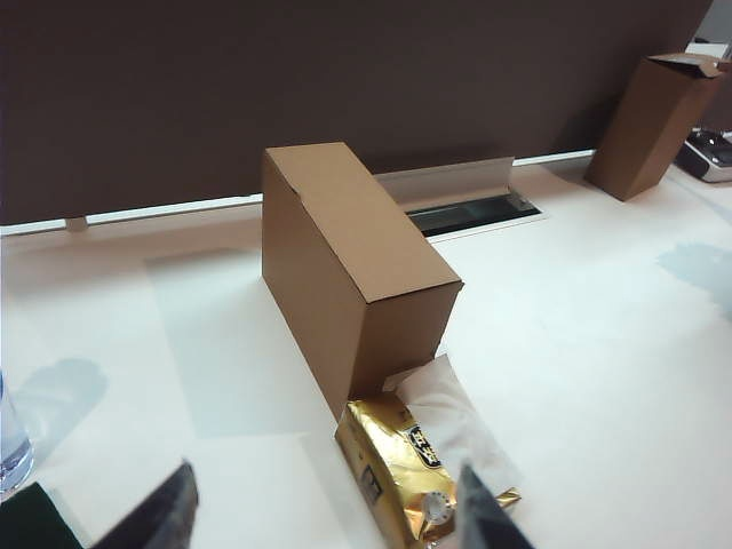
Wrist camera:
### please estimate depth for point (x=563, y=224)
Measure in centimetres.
I'd say 88.4 cm.

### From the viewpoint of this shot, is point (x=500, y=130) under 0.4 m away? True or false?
False

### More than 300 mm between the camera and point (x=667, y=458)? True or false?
True

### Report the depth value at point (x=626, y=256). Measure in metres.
Roughly 0.844 m.

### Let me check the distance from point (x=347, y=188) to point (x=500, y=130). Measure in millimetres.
It's about 504 mm.

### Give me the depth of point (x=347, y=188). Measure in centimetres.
Looks like 49.8 cm.

